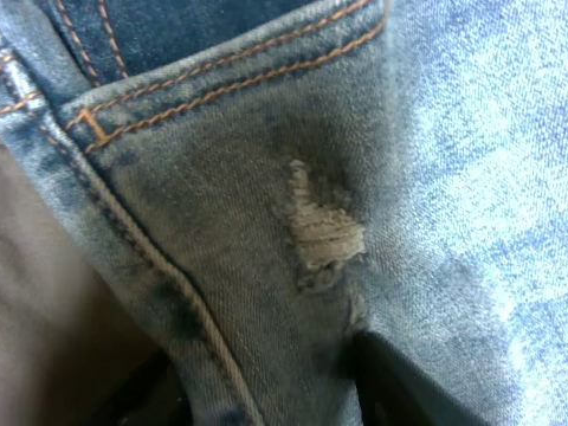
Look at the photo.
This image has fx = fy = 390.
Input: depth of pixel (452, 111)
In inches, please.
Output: 3.1 inches
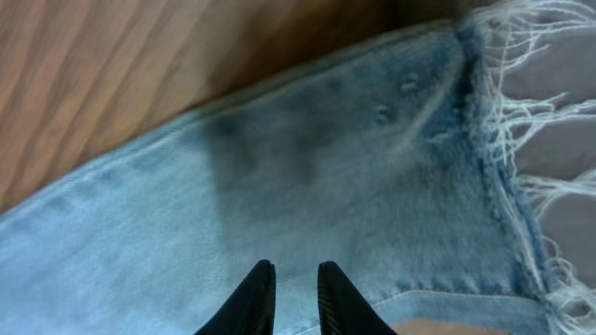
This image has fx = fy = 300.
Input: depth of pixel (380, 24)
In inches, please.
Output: 3.8 inches
